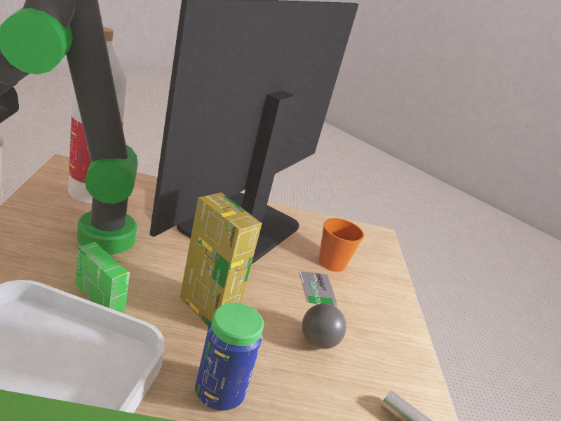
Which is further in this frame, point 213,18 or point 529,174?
point 529,174

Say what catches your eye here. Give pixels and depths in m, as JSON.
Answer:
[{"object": "ball", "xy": [324, 325], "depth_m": 0.729}]

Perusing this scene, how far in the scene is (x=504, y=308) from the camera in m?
2.511

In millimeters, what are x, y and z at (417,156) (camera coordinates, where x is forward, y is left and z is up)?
(3898, -1047, 410)

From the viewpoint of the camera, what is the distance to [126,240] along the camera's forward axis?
84.2 cm

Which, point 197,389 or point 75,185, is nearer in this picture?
point 197,389

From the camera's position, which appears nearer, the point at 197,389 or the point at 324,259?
the point at 197,389

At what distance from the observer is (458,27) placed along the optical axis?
11.424 ft

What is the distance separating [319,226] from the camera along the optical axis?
1087 millimetres

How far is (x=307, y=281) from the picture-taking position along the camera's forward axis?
90.4 centimetres

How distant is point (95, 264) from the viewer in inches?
27.79

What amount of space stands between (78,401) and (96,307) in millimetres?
130

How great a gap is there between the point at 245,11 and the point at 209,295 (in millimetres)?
399

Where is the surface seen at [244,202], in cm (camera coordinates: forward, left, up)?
(95.0, 6.7, 1.5)

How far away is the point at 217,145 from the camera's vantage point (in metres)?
0.788

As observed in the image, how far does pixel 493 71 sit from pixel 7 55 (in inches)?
132.99

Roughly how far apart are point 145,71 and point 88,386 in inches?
163.16

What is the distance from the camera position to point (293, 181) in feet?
10.472
